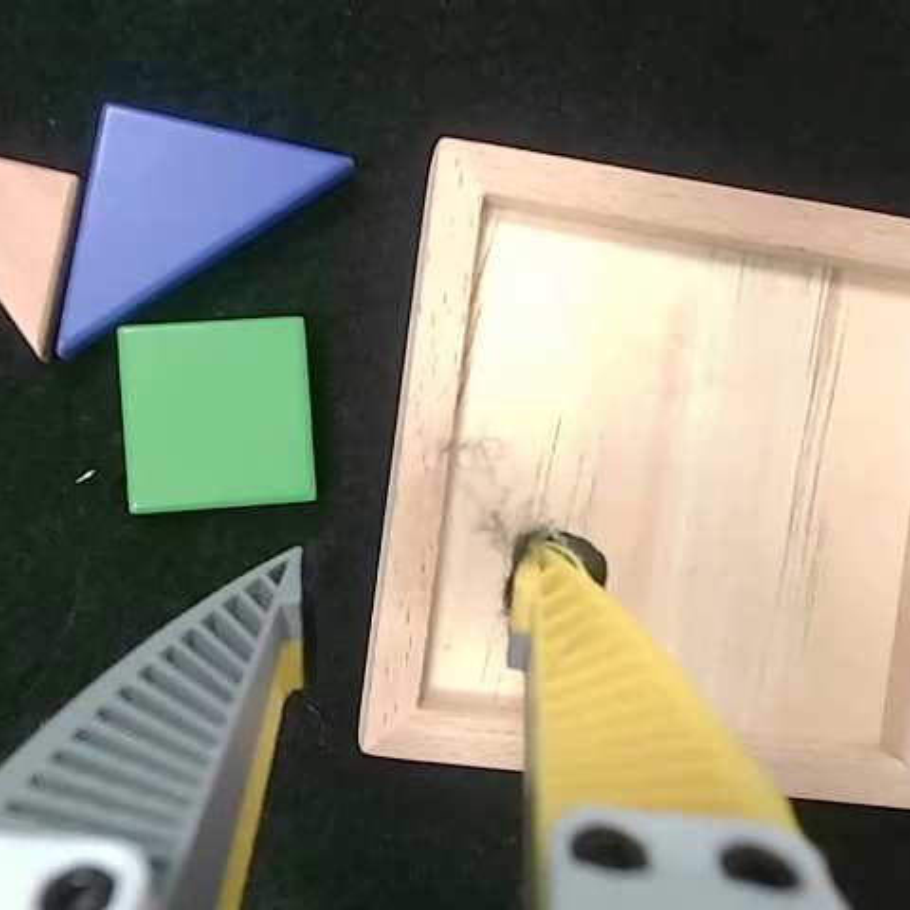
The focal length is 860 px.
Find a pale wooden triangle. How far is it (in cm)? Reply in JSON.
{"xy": [2, 211], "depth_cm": 16.1}
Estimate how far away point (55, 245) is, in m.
0.16
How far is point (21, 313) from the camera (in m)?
0.16
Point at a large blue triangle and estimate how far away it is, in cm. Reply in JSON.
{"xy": [162, 211], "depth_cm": 16.1}
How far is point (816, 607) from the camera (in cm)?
17.5
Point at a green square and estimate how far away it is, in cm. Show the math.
Location: (218, 416)
Endpoints: (121, 421), (309, 408)
Size in the image = sqrt((309 - 121)^2 + (421 - 408)^2) = 188 px
Physical size: about 3.5 cm
Distance from the camera = focal length * physical size / size in the image = 860 * 3.5 / 188 = 16.0 cm
